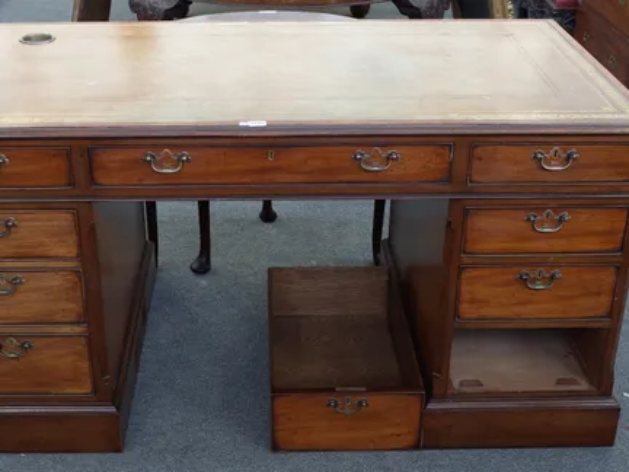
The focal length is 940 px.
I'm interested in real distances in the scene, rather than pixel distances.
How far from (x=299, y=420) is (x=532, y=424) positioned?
1.70 ft

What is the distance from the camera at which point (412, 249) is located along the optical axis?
2.34 m

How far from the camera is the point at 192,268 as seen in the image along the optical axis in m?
2.81

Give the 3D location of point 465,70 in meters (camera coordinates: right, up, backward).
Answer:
(0.32, 0.35, -2.02)

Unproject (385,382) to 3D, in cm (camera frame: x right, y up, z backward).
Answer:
(17, -35, -225)

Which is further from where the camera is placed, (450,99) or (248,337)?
(248,337)

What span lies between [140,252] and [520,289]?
1111 millimetres

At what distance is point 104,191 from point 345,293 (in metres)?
0.93

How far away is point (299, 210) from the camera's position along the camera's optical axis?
320cm

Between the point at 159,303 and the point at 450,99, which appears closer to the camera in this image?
the point at 450,99

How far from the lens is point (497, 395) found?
207cm

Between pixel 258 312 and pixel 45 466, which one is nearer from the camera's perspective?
pixel 45 466

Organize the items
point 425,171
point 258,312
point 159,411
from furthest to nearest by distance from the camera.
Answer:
point 258,312
point 159,411
point 425,171

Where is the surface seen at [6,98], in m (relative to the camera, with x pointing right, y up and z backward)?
(-0.61, 0.27, -1.84)

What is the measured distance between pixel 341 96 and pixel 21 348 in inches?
33.3

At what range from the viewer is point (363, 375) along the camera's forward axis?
2279mm

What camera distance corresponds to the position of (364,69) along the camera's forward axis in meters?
2.03

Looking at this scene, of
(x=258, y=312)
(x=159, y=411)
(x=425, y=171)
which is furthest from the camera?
(x=258, y=312)

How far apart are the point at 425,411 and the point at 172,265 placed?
1079 mm

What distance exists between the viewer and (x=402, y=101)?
6.08 feet

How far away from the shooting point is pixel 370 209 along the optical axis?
10.5 feet

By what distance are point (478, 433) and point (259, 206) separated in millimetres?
1367

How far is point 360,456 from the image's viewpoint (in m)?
2.07
